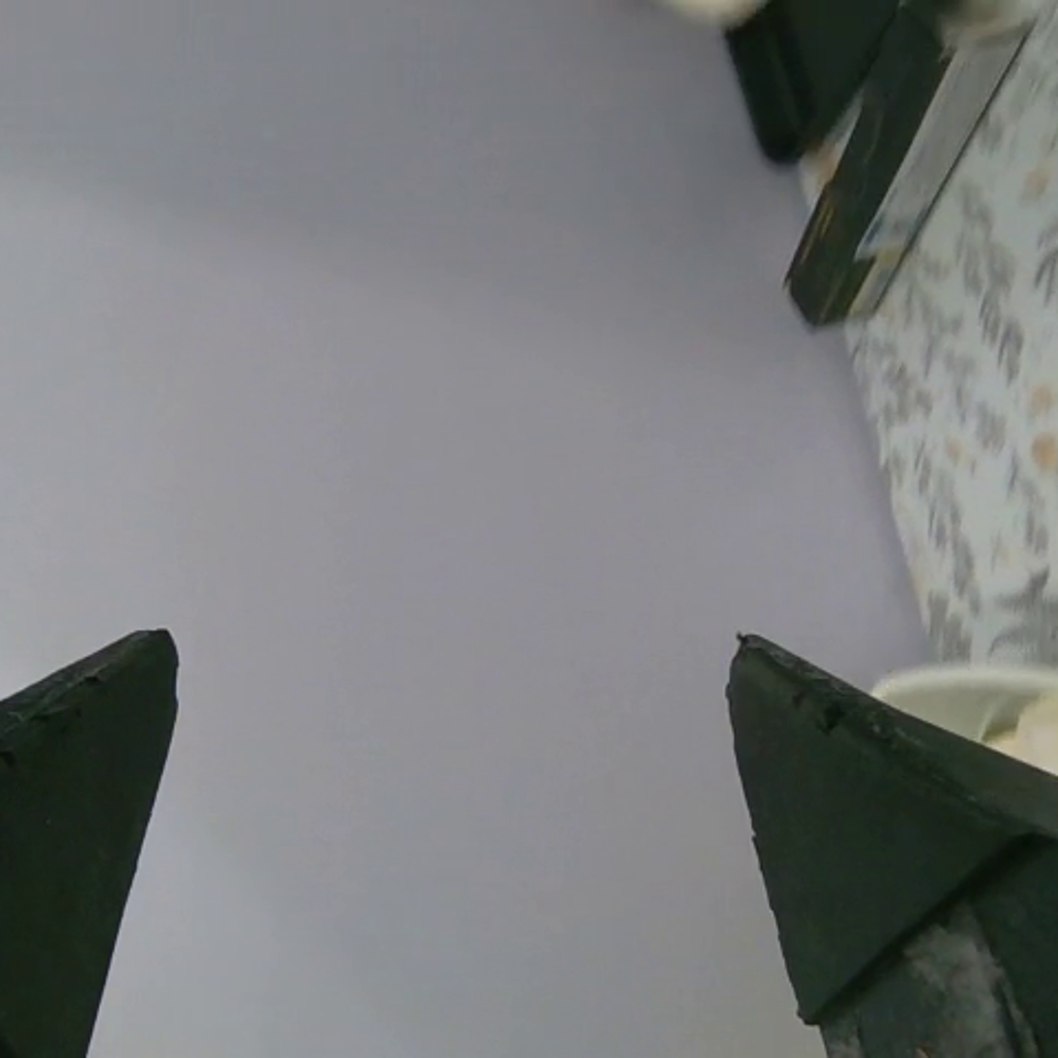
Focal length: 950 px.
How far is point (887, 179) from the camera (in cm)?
47.6
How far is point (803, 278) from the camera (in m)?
0.562
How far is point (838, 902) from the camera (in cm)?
10.7
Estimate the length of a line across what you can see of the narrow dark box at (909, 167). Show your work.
True size ≈ 5.4 cm
Endpoints: (849, 137), (943, 184)
Apparent size = √((943 - 849)² + (184 - 137)²) = 105 px
